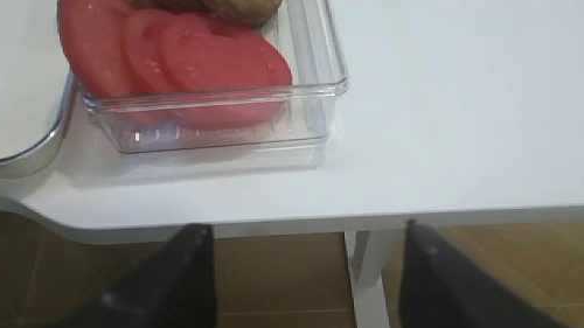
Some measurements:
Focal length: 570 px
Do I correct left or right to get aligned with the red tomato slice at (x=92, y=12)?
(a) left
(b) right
a
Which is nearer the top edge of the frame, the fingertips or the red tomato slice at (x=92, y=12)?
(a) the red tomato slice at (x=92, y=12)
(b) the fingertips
a
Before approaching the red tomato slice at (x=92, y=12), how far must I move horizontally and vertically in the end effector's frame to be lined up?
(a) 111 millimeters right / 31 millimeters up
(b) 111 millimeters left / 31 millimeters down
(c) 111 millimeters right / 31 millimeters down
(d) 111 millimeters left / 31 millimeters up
d
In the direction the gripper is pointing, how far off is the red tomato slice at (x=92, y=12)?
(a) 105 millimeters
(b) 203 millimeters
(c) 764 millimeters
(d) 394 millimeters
b
